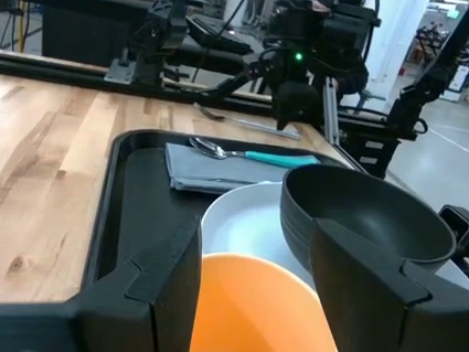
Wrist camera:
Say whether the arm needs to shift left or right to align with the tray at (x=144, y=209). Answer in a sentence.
In this image, the tray at (x=144, y=209) sits on the gripper's left.
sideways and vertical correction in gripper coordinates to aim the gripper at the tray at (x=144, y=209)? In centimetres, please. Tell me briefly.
It's 9.8 cm to the left and 12.0 cm down.
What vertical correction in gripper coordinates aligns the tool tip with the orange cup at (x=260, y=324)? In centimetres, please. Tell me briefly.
Shift 10.9 cm down.
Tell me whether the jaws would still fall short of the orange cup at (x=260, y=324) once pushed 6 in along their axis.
no
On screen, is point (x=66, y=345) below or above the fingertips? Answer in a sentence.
Point (x=66, y=345) appears below the fingertips in the shot.
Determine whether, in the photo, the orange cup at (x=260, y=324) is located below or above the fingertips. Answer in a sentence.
In the photo, the orange cup at (x=260, y=324) is below the fingertips.
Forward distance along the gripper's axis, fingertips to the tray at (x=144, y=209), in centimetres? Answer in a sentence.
Along where the gripper points, the separation between its tips and the tray at (x=144, y=209) is 25.5 cm.
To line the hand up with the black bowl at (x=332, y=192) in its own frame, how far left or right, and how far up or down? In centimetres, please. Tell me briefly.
It's 10.7 cm to the right and 10.2 cm down.
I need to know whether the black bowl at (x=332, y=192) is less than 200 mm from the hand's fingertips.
no
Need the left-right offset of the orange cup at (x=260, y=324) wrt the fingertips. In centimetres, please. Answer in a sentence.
Laterally, the orange cup at (x=260, y=324) lies away from the gripper tips by 1.2 cm to the right.
